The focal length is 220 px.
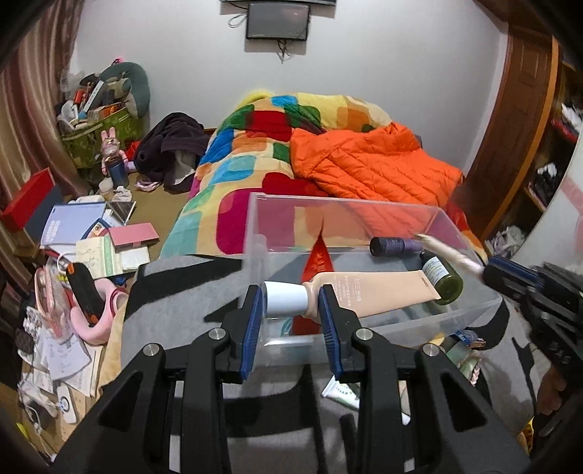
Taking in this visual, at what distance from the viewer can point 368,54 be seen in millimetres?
1142

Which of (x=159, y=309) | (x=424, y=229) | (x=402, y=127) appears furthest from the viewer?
(x=402, y=127)

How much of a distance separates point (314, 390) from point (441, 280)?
171mm

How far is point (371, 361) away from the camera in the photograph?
62 mm

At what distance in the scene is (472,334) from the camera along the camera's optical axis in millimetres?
186

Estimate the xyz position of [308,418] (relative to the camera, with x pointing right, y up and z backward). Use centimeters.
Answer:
(1.4, -14.9, -13.7)

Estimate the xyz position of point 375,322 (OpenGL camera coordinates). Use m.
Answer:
(0.084, -0.088, -0.204)

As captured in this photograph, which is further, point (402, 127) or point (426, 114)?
point (426, 114)

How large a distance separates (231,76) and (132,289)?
1.576 metres

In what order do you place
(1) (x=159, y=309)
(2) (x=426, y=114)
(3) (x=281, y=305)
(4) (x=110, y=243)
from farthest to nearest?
(2) (x=426, y=114), (4) (x=110, y=243), (1) (x=159, y=309), (3) (x=281, y=305)

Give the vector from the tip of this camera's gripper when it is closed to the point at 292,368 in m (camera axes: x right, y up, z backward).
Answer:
(0.001, -0.082, -0.041)

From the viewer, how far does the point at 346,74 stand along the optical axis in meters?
1.278

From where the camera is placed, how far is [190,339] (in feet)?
0.574

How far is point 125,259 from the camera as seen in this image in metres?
0.486

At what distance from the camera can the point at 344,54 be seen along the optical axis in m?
1.156

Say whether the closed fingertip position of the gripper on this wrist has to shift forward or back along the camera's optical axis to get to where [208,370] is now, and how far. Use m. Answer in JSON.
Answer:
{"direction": "back", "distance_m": 0.073}

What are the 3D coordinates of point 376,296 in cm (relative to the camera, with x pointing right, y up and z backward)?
(5.5, -4.0, -13.5)

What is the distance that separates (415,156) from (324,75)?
115.1 centimetres

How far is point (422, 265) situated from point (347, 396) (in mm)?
213

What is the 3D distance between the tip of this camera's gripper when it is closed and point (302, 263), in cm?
13.7

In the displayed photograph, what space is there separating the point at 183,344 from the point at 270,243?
6.23 inches

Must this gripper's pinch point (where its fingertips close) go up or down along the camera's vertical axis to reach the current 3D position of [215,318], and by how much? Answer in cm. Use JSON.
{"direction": "down", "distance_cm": 4.3}

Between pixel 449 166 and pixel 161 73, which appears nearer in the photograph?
pixel 449 166

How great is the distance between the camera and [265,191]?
0.463 metres

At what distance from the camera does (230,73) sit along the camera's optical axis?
1.216 metres

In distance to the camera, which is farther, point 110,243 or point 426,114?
point 426,114

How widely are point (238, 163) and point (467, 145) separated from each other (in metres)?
2.364
